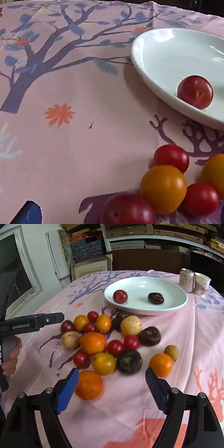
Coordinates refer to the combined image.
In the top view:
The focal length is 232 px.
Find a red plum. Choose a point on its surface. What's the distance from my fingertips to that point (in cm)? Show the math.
Where the fingertips would meet: at (130, 201), depth ≈ 13.1 cm
Red plum: at (127, 217), depth ≈ 14.5 cm
Forward = object depth − fingertip depth = 14.5 − 13.1 = 1.4 cm
Right of the fingertips ≈ -0.2 cm
Down from the fingertips ≈ 1.5 cm
Total distance = √(forward² + right² + down²) = √(1.4² + (-0.2)² + 1.5²) = 2.1 cm
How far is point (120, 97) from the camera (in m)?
0.269
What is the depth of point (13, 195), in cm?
17.3
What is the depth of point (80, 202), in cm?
18.0
